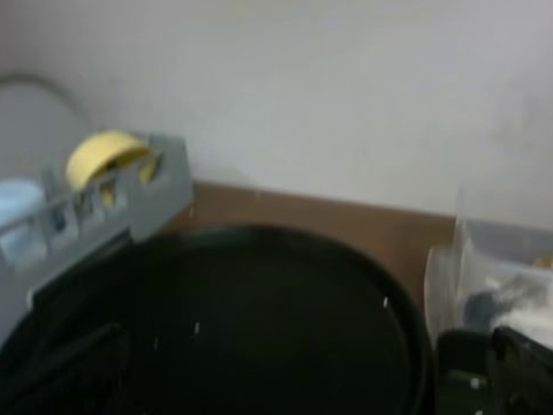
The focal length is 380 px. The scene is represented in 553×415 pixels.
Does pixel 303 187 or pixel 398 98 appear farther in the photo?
pixel 303 187

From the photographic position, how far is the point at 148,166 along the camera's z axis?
1.707ft

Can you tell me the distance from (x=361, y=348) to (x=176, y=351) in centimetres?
16.4

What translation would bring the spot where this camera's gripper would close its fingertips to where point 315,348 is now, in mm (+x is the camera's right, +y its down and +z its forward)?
(28, 93, 241)

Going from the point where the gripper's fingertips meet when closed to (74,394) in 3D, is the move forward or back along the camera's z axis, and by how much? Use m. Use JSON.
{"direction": "back", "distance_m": 0.017}

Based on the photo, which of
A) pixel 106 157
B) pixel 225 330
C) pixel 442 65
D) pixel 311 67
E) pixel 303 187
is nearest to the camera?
pixel 225 330

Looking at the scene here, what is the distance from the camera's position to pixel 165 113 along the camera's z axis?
682mm

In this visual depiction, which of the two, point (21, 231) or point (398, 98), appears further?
point (398, 98)

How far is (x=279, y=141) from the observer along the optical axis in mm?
636

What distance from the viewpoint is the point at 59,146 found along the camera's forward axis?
0.570 metres

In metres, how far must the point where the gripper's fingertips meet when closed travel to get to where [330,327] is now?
0.280

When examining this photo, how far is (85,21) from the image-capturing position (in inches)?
25.96

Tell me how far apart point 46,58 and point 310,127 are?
19.87 inches

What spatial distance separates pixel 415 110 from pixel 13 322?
0.544 meters

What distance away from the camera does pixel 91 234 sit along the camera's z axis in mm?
428

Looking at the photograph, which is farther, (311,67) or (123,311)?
(311,67)

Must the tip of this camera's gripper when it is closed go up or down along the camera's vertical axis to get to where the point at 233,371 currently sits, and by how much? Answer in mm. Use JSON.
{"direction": "down", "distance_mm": 103}

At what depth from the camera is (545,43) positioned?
0.461 meters

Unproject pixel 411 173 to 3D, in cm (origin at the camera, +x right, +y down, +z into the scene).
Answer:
(21.9, -5.5, 58.7)

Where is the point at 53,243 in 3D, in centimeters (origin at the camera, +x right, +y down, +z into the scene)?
(-22.2, 3.6, 39.1)

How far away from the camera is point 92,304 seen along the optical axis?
396 millimetres

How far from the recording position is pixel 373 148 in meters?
0.590

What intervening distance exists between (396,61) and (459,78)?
0.092 meters

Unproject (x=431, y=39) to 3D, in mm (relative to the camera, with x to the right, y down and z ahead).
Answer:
(217, -234, 503)

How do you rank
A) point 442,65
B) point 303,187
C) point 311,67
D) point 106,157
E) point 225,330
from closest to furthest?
point 225,330
point 106,157
point 442,65
point 311,67
point 303,187

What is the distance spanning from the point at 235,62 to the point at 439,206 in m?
0.405

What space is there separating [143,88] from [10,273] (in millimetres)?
425
